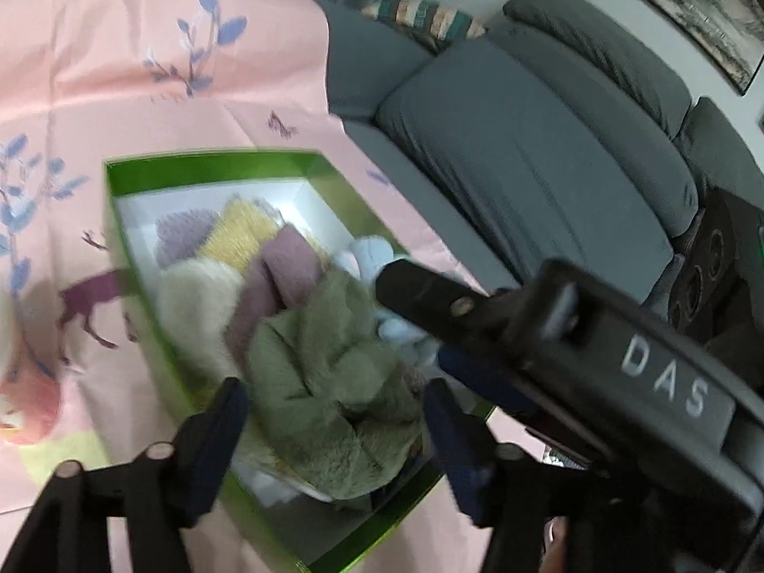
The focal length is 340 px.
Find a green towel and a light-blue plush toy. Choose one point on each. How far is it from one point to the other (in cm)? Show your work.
Green towel: pixel (336, 409), depth ≈ 14.9 cm
Light-blue plush toy: pixel (367, 256), depth ≈ 21.1 cm
Difference across the image ≈ 7.9 cm
Depth difference = 21.1 - 14.9 = 6.2 cm
Total distance = √(difference across the image² + depth difference²) = √(7.9² + 6.2²) = 10.0 cm
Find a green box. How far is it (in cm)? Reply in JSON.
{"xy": [148, 188], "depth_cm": 21.6}
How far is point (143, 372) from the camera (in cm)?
18.7
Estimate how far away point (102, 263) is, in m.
0.212
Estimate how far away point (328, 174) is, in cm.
30.3
